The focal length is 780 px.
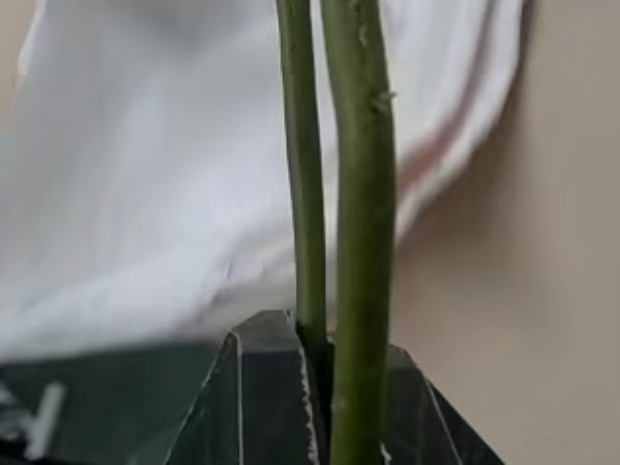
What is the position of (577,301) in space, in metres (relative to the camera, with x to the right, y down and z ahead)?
(0.068, 0.018, 0.202)

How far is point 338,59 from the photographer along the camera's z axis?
5.9 centimetres

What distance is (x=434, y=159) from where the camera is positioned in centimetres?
22.3

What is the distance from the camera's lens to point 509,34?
23.1 centimetres

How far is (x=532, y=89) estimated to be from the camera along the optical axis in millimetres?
226

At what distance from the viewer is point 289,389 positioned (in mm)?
69

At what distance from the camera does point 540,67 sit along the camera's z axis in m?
0.23

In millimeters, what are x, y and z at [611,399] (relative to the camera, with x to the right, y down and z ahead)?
(73, 41, 191)

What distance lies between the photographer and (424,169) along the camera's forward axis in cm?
22.3

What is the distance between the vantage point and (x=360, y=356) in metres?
0.06

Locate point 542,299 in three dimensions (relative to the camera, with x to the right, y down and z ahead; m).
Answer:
(0.061, 0.018, 0.208)

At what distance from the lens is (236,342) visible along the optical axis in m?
0.07

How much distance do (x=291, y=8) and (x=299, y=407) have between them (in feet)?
0.13
